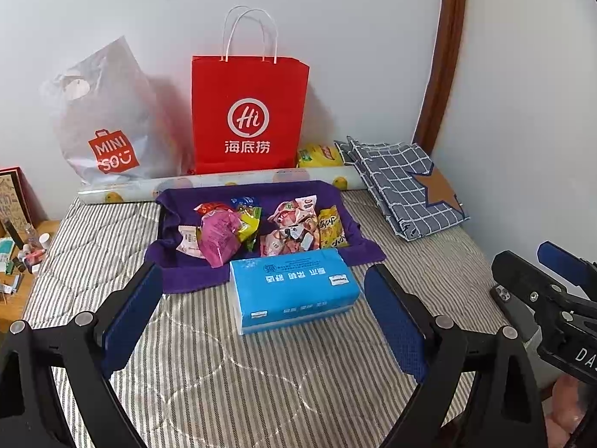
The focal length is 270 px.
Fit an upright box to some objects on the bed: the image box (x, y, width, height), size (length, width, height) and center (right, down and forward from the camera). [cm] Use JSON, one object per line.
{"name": "blue tissue box", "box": [230, 249, 130, 85], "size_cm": [15.5, 8.3, 6.1], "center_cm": [-0.9, 9.4, 34.5]}

